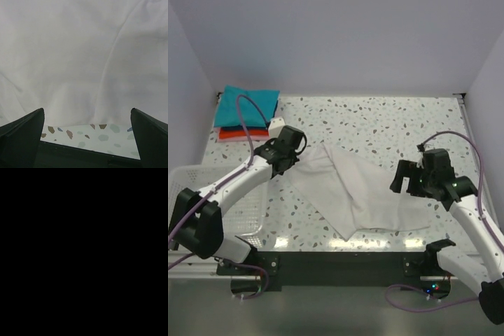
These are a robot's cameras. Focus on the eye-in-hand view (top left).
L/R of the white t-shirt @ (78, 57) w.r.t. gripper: left
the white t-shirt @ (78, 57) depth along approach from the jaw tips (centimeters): 9.8
